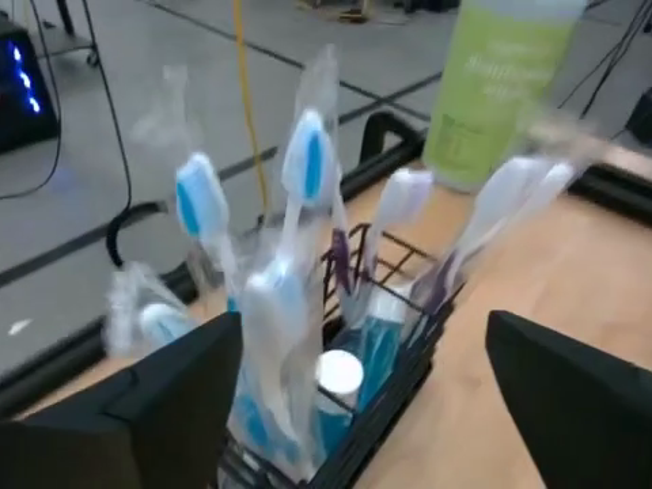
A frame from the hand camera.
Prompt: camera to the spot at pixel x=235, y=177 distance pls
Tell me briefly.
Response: Roughly 1.93 m.

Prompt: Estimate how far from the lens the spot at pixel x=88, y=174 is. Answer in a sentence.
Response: It's about 1.84 m away.

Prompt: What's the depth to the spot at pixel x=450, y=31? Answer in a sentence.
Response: It's about 3.74 m away.

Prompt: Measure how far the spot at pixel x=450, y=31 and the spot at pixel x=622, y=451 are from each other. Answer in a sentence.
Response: It comes to 4.23 m.

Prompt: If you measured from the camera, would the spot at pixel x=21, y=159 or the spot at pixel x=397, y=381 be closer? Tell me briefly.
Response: The spot at pixel x=397, y=381.

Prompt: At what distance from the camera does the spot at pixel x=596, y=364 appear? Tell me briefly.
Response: Looks like 0.07 m.

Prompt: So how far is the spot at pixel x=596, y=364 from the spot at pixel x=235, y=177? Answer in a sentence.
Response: The distance is about 1.94 m.

